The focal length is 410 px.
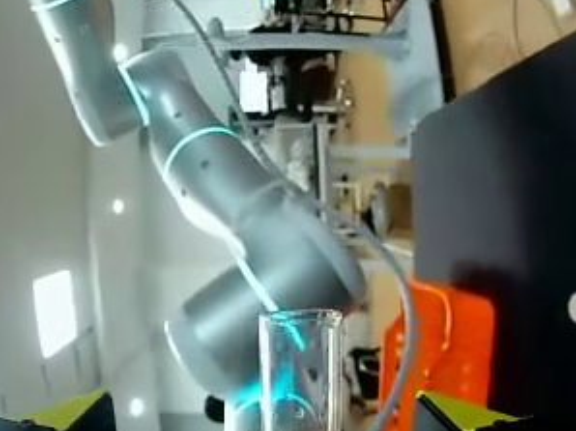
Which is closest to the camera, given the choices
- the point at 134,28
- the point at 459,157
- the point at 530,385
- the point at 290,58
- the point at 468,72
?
the point at 530,385

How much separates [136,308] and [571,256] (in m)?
5.044

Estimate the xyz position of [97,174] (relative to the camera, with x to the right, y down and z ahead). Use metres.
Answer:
(-1.846, -0.423, 3.701)

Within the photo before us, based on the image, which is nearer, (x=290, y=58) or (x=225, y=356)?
(x=225, y=356)

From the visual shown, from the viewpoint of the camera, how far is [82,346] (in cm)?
325.0

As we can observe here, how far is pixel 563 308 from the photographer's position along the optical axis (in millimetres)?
287

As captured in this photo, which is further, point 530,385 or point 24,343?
point 24,343

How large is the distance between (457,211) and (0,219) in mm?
2666

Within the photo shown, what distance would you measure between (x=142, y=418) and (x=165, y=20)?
5398mm

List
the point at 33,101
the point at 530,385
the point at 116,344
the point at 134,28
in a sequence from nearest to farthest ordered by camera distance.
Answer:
the point at 530,385 < the point at 33,101 < the point at 116,344 < the point at 134,28

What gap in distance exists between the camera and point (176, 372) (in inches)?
204.98

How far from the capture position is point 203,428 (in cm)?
526.1

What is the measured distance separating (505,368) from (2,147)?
9.403ft

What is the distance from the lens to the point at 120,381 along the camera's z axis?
386.0 centimetres

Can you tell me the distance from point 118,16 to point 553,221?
16.537 ft

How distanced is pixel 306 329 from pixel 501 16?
5.871ft

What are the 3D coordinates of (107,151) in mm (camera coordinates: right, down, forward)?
(-1883, -699, 3997)

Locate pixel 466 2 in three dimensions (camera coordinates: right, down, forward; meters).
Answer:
(0.864, -1.029, 1.649)

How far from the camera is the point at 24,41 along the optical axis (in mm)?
2397

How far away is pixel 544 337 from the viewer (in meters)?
0.310

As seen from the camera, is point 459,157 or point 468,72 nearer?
point 459,157

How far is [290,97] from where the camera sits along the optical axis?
174.37 inches

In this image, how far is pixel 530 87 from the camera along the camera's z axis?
32.5cm
